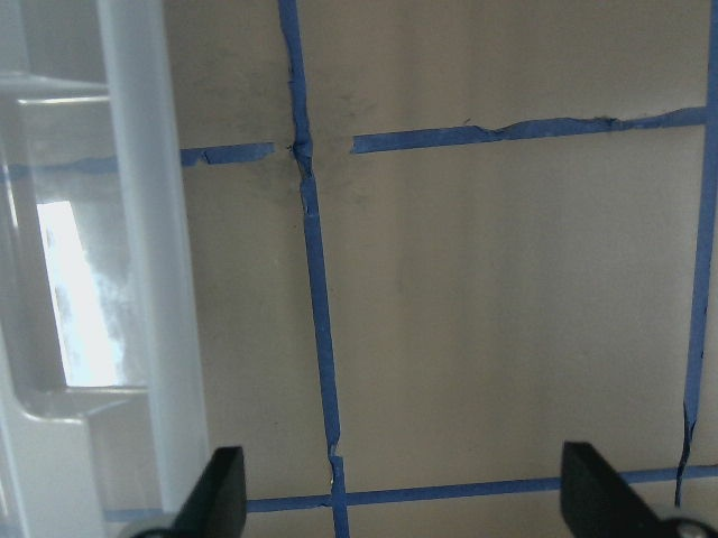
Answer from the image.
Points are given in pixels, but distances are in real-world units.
The Euclidean distance from the spot at (241, 507) to the spot at (25, 271) measures 25.8 centimetres.
The z-distance from the camera to the spot at (25, 271) is 31.9 centimetres.
The distance from the camera to the spot at (241, 507) is 14.2 centimetres.
The spot at (47, 71) has a depth from the camera of 28.9 centimetres.
Looking through the camera, the spot at (251, 205) is about 31.2 centimetres away.
